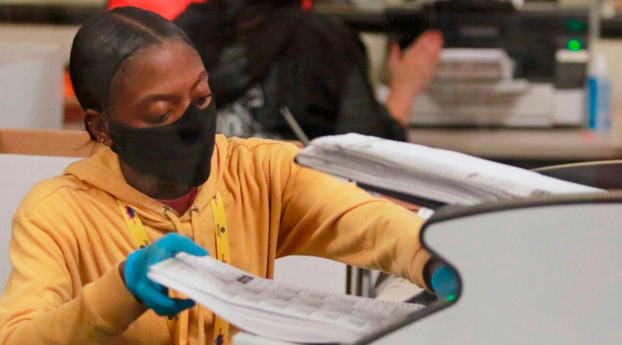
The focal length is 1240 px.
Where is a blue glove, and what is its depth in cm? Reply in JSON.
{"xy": [153, 288], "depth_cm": 140.0}
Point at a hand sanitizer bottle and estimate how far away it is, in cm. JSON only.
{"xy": [599, 94], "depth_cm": 341.4}
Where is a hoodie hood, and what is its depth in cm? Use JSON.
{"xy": [137, 200], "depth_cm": 162.1}
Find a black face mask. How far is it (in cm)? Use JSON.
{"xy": [170, 146], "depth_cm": 155.9}
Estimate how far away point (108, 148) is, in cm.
162.9
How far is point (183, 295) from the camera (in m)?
1.406
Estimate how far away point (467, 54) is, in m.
3.382
